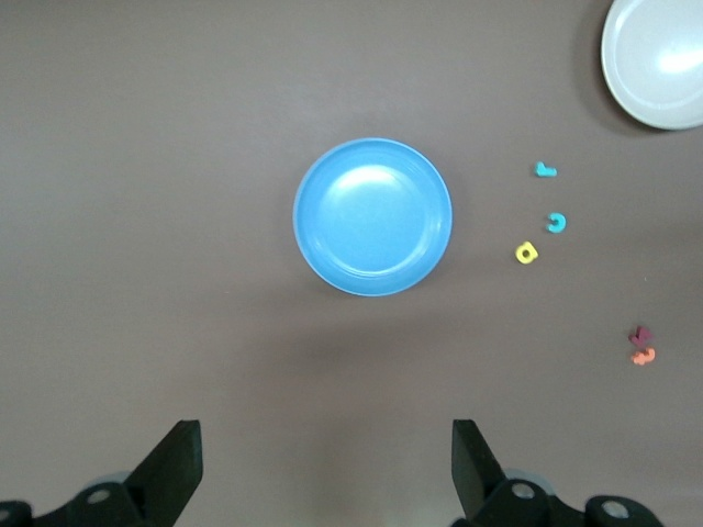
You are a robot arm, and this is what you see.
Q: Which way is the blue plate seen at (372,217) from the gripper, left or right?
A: right
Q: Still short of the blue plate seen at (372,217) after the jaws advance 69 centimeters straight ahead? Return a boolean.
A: false
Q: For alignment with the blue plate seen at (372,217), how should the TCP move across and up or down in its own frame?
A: right by 3.3 centimeters and up by 9.3 centimeters
